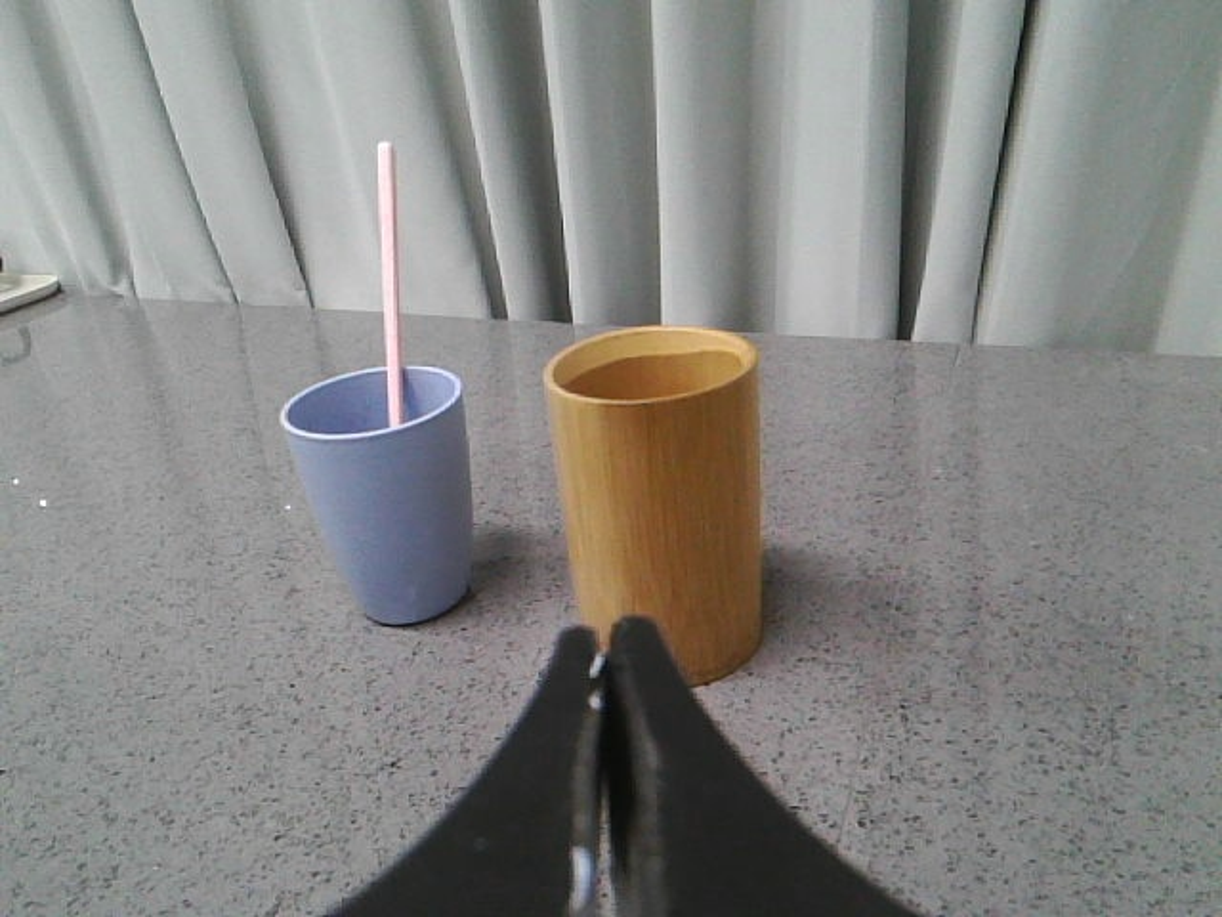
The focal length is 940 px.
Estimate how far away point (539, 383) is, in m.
0.694
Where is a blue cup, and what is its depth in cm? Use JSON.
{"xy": [388, 488], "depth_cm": 39.3}
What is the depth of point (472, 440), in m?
0.618
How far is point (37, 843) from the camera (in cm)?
34.1
